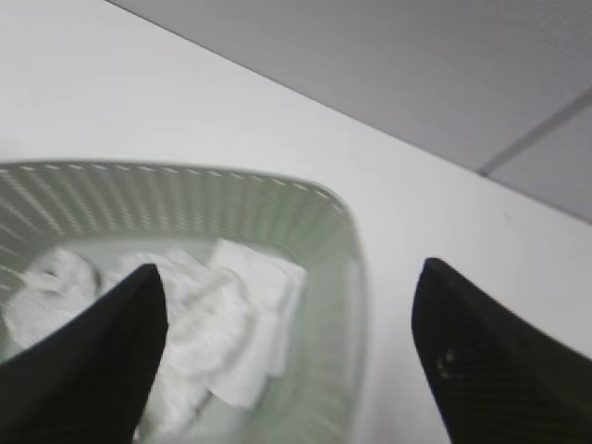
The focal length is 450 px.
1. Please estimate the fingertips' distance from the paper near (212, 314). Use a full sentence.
The gap between the jaw tips and the paper near (212, 314) is about 160 millimeters.
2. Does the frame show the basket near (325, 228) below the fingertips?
No.
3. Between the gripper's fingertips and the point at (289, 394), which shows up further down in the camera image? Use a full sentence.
The point at (289, 394) is further down in the camera image.
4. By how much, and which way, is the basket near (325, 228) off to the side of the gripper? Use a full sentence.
The lateral move that lines the hand up with the basket near (325, 228) is 18 millimeters right.
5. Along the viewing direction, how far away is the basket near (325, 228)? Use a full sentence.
The camera sees the basket near (325, 228) at a depth of 233 millimeters.
